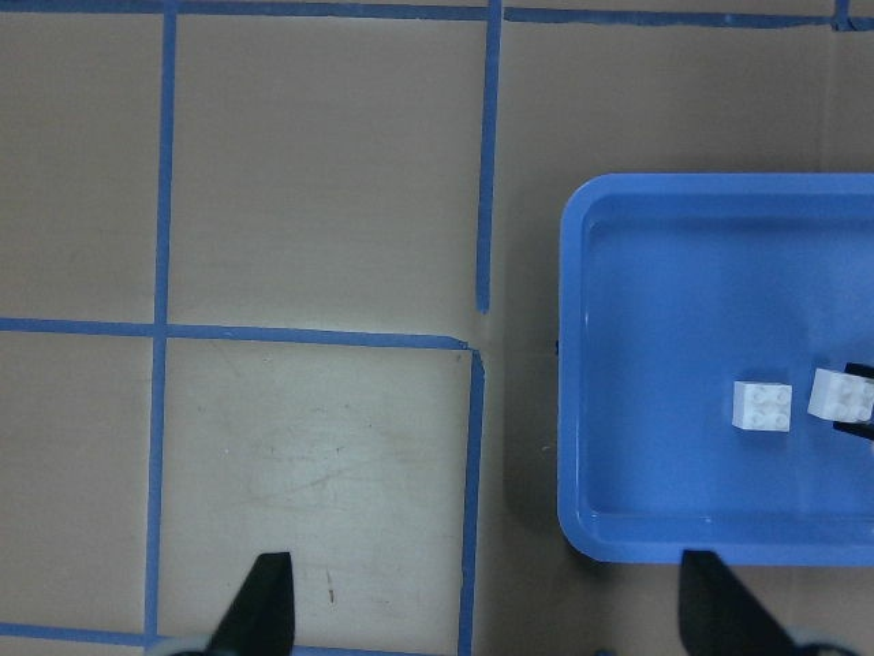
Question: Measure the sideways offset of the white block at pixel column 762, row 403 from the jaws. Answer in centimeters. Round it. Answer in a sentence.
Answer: The TCP must translate sideways to align with the white block at pixel column 762, row 403, by 21cm right.

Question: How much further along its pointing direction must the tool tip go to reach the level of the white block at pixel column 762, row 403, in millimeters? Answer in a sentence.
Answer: Counting only the direction the gripper points, the white block at pixel column 762, row 403 is ahead of the jaw tips by 276mm.

